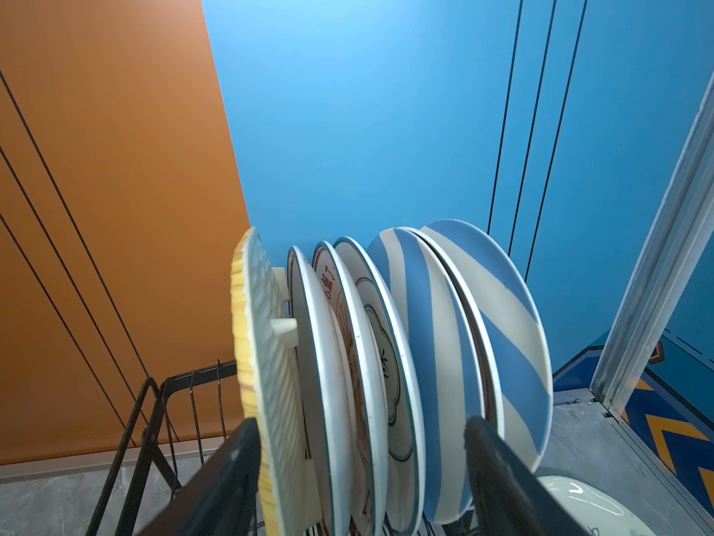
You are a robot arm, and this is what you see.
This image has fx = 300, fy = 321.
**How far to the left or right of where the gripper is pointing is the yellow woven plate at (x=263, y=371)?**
40 mm left, more or less.

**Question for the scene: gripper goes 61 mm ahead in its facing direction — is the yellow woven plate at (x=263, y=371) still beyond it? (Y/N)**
N

